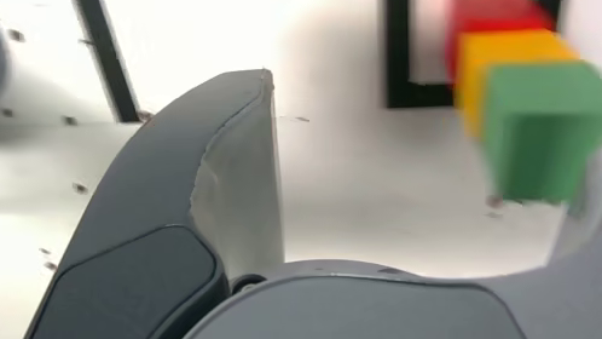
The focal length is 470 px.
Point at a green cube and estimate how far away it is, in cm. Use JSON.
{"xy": [551, 111], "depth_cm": 16.5}
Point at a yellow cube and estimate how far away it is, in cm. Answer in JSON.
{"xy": [481, 50], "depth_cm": 21.0}
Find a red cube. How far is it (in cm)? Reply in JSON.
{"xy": [484, 13], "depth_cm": 23.6}
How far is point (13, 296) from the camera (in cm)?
49.1
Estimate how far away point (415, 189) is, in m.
0.334
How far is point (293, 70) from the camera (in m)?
0.302
